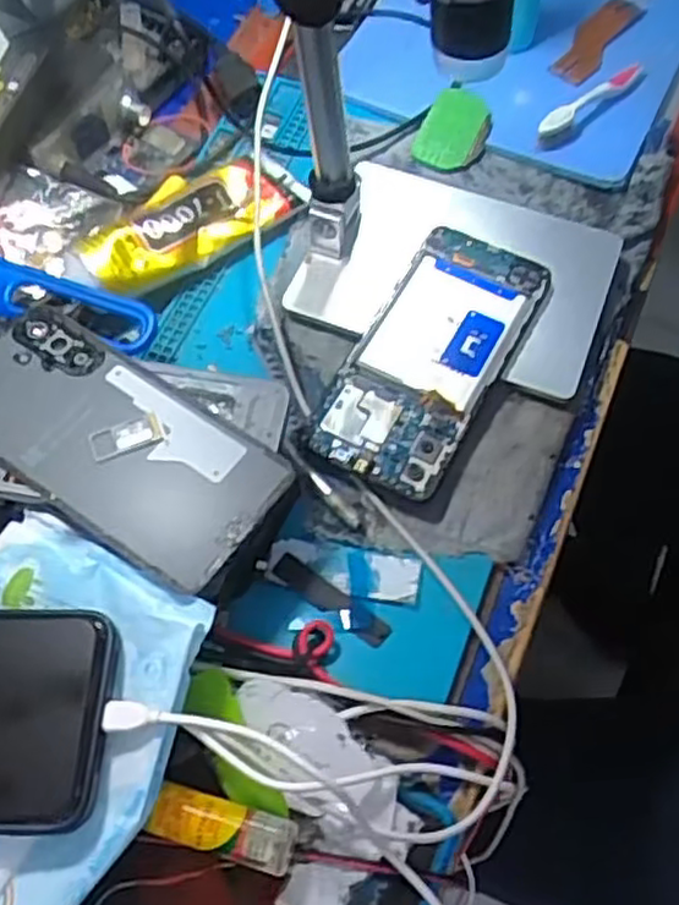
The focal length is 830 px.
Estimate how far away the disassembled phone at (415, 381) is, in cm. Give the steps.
Edge pixels: (492, 245), (360, 477)
Real size parallel to the image plane ≈ 13.8 cm
Size in the image = √((492 − 360)² + (477 − 245)²) = 267 px
Depth = focal length × real size / size in the image = 830 × 13.8 / 267 = 42.9 cm
